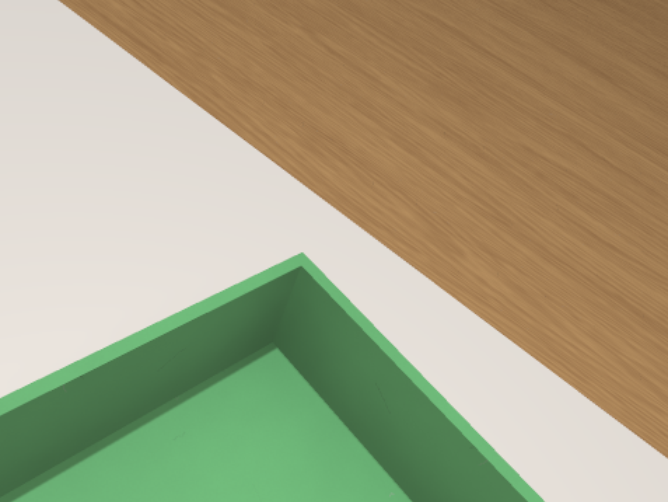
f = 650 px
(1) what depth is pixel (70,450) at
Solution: approx. 20.9 centimeters
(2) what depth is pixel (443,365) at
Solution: approx. 29.1 centimeters
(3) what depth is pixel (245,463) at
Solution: approx. 22.9 centimeters
